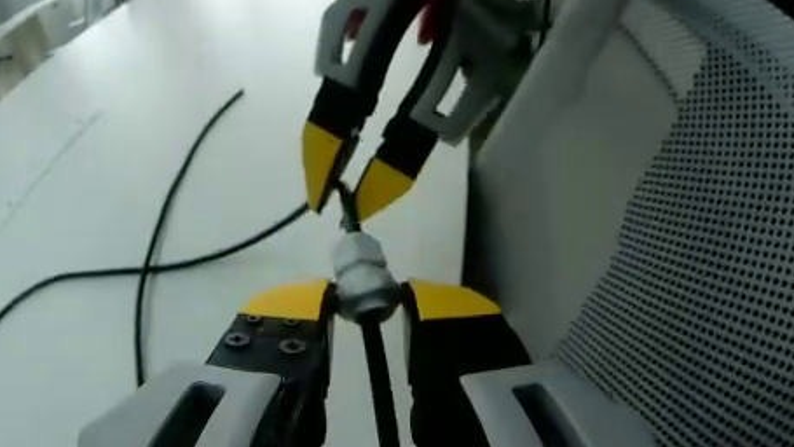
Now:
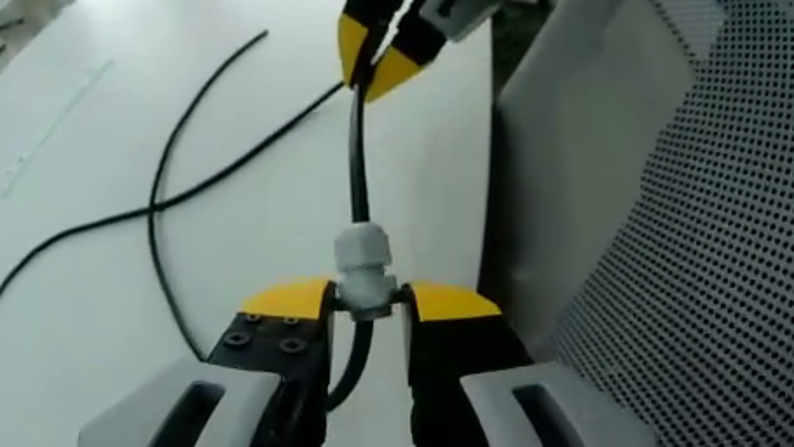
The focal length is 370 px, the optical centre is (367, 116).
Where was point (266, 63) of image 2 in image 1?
[252, 120]
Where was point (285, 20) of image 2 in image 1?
[271, 74]
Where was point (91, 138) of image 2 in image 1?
[81, 187]
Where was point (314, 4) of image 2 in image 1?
[300, 58]
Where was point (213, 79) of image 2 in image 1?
[201, 135]
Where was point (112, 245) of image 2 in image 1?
[103, 294]
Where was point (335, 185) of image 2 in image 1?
[320, 243]
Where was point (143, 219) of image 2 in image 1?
[135, 278]
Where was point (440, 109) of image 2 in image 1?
hidden
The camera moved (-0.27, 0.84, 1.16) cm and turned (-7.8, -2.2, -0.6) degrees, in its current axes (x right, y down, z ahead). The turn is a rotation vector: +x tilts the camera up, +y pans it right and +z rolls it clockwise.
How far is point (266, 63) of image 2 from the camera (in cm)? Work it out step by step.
Same point in image 1: (252, 120)
Lens distortion: small
Without the rotation = (252, 120) rotated by (7.8, 2.2, 0.6) degrees = (267, 68)
Parallax in y = 68 - 63 = 5 px, too small to triangulate
Depth: about 41.3 cm
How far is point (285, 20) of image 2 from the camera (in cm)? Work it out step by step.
Same point in image 1: (271, 74)
Lens distortion: small
Without the rotation = (271, 74) rotated by (7.8, 2.2, 0.6) degrees = (285, 22)
Parallax in y = 22 - 20 = 2 px, too small to triangulate
Depth: about 48.1 cm
